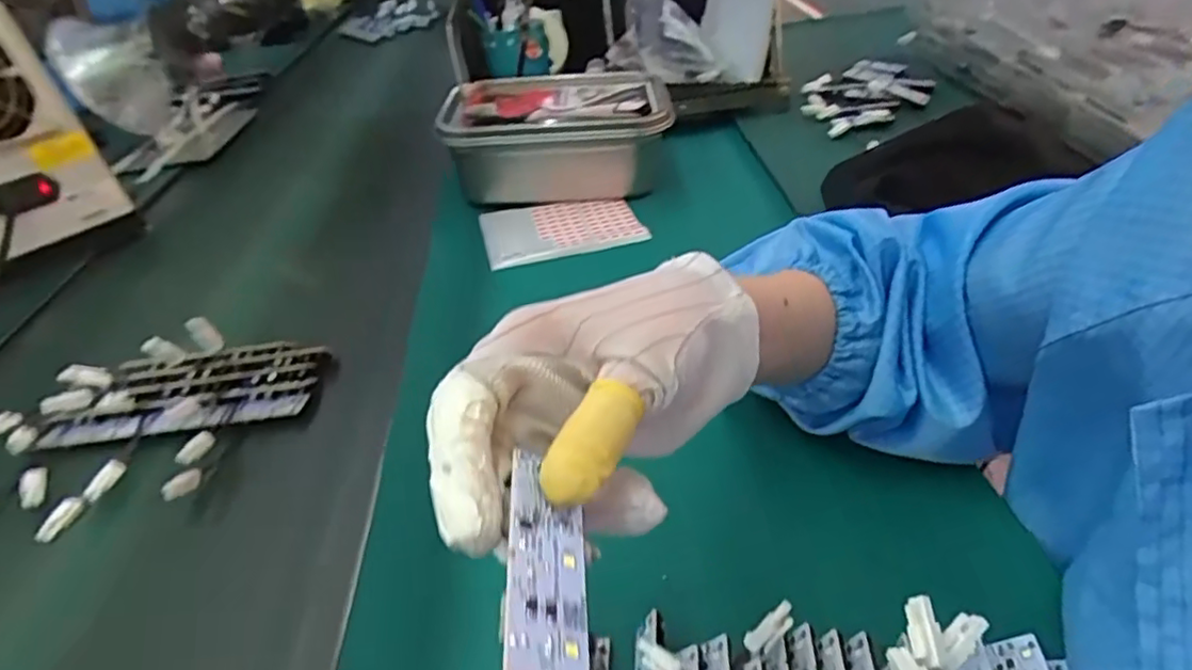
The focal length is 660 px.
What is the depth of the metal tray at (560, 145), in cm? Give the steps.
Edge pixels: (435, 132), (676, 117)
Real size ≈ 26.4 cm
Size in pixels = √((676 − 435)² + (132 − 117)²) = 241 px
Depth = focal length × real size / size in pixels = 660 × 26.4 / 241 = 72.3 cm
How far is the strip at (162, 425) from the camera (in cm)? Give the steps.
Edge pixels: (41, 434), (305, 408)
Real size ≈ 19.3 cm
Size in pixels = √((305 − 41)² + (434 − 408)²) = 265 px
Depth = focal length × real size / size in pixels = 660 × 19.3 / 265 = 48.1 cm
